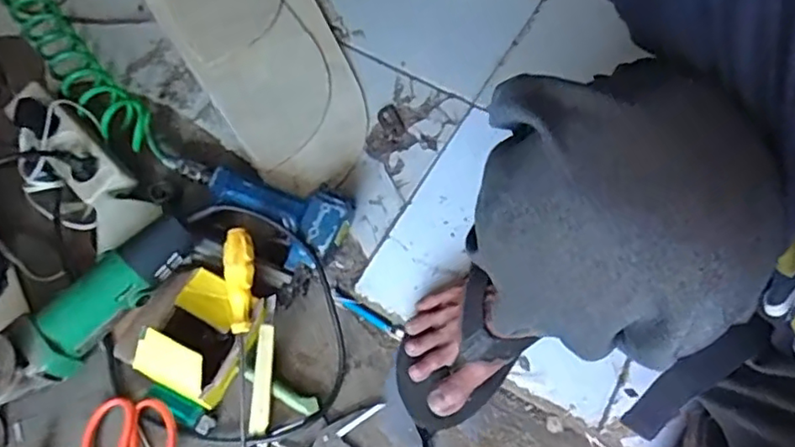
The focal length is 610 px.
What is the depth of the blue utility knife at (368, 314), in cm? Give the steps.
Opposite edges: (331, 292), (403, 336)
Actual size across the line of sight ≈ 9.5 cm
Size in pixels = √((403 - 331)² + (336 - 292)²) = 84 px
Depth = focal length · actual size / size in pixels = 610 · 9.5 / 84 = 69.0 cm
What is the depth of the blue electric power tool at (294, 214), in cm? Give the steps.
Opposite edges: (207, 185), (352, 218)
Actual size across the line of sight ≈ 17.4 cm
Size in pixels = √((352 - 207)² + (218 - 185)²) = 149 px
Depth = focal length · actual size / size in pixels = 610 · 17.4 / 149 = 71.2 cm
